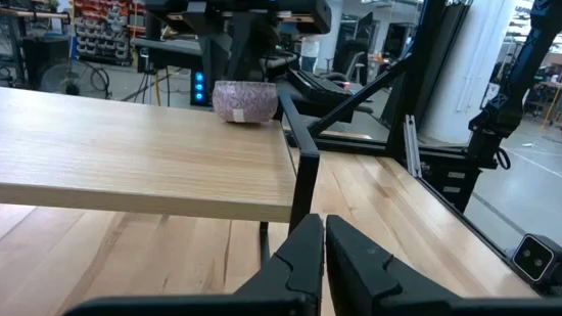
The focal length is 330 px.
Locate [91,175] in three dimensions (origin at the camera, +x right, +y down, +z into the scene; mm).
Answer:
(-108, 10, 192)

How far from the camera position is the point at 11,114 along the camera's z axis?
26.6cm

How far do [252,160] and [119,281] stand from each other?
0.185 metres

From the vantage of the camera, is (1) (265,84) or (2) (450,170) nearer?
(1) (265,84)

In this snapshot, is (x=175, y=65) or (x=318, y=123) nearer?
(x=318, y=123)

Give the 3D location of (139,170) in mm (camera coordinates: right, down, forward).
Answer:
(-87, 8, 206)

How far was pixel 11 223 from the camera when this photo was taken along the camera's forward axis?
1.205 ft

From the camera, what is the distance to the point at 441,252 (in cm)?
43.0

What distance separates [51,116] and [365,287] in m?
0.297

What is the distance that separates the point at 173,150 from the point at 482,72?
3806mm

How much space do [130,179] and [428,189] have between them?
0.573 metres

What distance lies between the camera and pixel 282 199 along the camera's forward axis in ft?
0.636

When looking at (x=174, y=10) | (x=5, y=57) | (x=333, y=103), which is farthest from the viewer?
(x=5, y=57)

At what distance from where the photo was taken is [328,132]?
0.827 meters

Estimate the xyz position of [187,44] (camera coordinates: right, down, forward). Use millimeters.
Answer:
(-299, -363, 1087)

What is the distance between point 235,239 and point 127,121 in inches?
7.28

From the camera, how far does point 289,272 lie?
66 mm

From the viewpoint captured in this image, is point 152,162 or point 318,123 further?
point 318,123

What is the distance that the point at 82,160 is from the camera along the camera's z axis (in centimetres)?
20.9

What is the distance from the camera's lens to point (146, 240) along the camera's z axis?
37.1cm

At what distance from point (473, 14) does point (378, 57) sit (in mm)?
1010

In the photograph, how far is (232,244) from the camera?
1.266ft

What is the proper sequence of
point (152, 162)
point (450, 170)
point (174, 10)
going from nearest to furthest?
1. point (152, 162)
2. point (174, 10)
3. point (450, 170)
